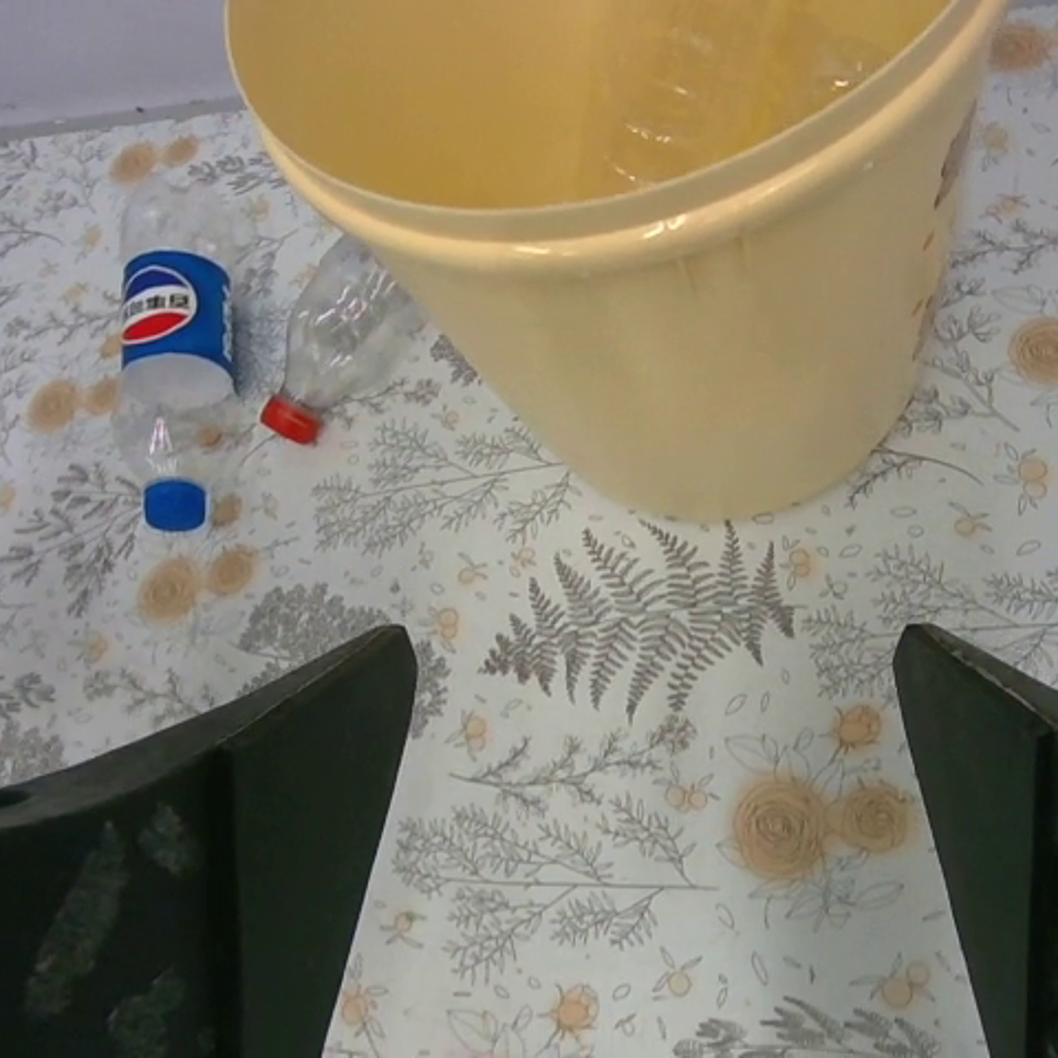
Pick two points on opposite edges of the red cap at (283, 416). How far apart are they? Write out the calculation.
Real size ≈ 3.3 cm
Edge pixels: (264, 406), (318, 435)
Size in pixels = sqrt((318 - 264)^2 + (435 - 406)^2) = 61 px
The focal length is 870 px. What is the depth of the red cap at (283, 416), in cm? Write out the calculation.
Distance = focal length * real size / size in pixels = 870 * 3.3 / 61 = 47.1 cm
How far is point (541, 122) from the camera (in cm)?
40.0
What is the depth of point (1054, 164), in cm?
46.0
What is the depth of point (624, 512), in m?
0.445
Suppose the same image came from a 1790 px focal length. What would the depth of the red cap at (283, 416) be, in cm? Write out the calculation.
Distance = focal length * real size / size in pixels = 1790 * 3.3 / 61 = 96.8 cm
